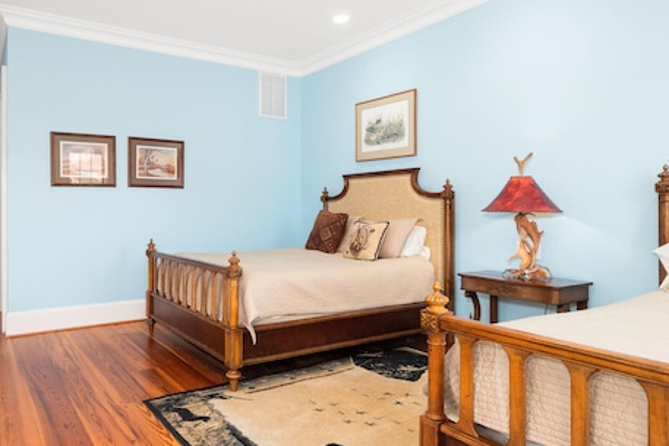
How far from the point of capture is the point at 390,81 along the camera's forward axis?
4495mm

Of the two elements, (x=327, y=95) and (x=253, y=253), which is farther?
(x=327, y=95)

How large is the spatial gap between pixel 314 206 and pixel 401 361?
2.39 m

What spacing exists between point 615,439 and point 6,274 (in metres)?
4.29

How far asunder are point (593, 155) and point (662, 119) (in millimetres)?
396

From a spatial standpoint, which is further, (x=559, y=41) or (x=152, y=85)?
(x=152, y=85)

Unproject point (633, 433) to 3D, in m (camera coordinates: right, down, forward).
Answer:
(0.73, 0.52, 1.28)

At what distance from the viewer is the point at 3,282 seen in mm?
3887

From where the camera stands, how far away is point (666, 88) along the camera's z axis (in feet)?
9.36

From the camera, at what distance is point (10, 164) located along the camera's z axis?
12.7 feet

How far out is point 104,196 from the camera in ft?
14.3

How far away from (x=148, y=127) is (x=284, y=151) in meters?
1.56

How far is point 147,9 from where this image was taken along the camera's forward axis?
388cm

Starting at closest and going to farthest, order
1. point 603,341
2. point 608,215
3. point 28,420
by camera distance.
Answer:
1. point 603,341
2. point 28,420
3. point 608,215

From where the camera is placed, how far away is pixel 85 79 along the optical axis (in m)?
4.18

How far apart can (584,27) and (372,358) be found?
2567mm

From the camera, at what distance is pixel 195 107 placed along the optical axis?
485 centimetres

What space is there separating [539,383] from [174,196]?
13.2 ft

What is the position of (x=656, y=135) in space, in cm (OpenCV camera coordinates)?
(179, -50, 290)

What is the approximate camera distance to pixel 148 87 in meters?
4.54

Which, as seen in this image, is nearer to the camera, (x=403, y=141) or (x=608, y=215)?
(x=608, y=215)

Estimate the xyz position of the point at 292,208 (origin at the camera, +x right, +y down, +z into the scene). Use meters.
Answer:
(-0.51, -0.17, 5.60)

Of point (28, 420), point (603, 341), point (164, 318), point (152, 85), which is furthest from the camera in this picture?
point (152, 85)
